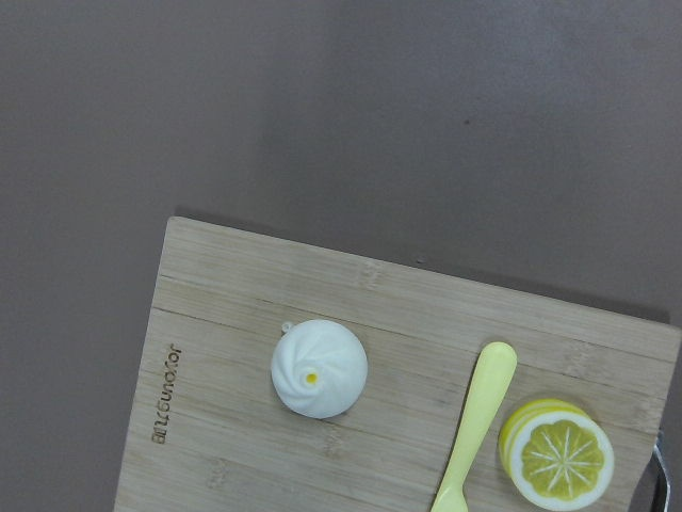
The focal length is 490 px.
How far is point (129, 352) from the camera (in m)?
0.36
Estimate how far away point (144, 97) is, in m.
0.35
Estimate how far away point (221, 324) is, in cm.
32.9
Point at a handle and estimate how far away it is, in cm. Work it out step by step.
Location: (496, 365)
Endpoints: (447, 487), (504, 343)
Apparent size = sqrt((504 - 447)**2 + (487 - 343)**2) = 155 px
Physical size ~ 9.5 cm
Depth = focal length * physical size / apparent size = 490 * 9.5 / 155 = 30.0 cm
